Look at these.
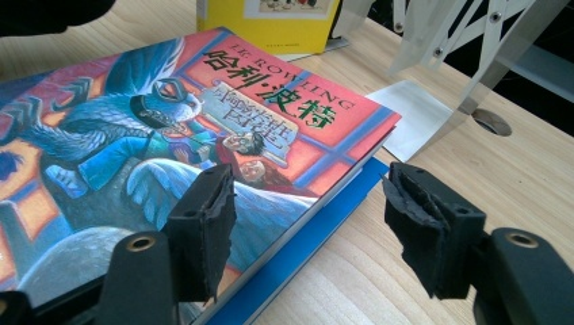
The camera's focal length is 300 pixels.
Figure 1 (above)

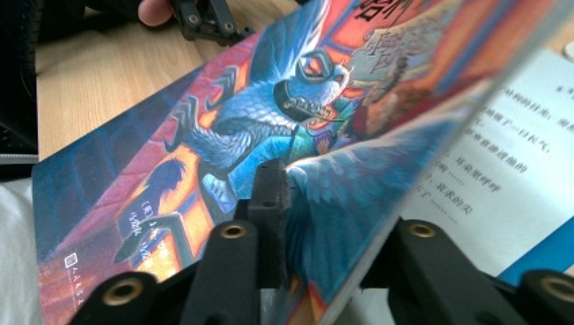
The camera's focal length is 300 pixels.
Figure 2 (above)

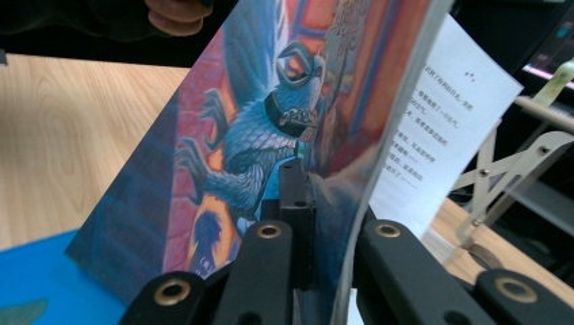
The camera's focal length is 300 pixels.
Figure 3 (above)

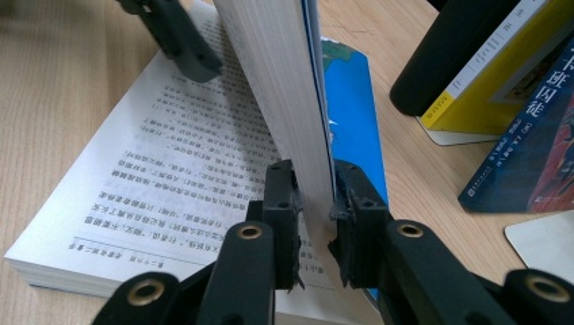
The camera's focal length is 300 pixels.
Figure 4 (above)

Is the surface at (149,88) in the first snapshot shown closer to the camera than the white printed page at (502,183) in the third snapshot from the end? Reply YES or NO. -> NO
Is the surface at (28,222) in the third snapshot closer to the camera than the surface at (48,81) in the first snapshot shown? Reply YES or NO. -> NO
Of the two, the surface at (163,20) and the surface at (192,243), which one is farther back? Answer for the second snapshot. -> surface at (163,20)
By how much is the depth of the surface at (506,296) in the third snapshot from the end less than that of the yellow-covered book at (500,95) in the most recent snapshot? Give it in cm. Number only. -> 20.5
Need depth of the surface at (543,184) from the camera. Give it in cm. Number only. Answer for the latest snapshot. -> 23.6
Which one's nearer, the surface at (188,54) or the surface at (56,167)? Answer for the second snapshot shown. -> surface at (56,167)
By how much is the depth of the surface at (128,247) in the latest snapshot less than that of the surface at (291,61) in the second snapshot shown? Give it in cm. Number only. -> 4.6
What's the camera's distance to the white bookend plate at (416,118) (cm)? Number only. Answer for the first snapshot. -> 30.8
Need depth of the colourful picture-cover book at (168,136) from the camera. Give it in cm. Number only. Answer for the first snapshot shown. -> 15.6
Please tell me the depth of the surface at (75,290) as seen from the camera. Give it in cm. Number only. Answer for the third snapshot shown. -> 16.3
